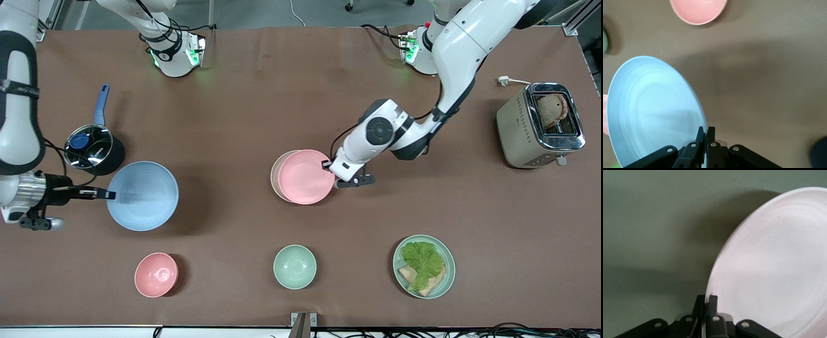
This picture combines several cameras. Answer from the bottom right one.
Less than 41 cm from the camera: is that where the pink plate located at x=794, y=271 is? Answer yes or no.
Yes
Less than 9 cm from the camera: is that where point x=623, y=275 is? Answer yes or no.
No
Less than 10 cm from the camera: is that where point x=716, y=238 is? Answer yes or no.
No
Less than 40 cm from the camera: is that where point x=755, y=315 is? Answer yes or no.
Yes
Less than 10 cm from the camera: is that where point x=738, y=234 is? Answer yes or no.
No
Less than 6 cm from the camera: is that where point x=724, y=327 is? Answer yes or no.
No
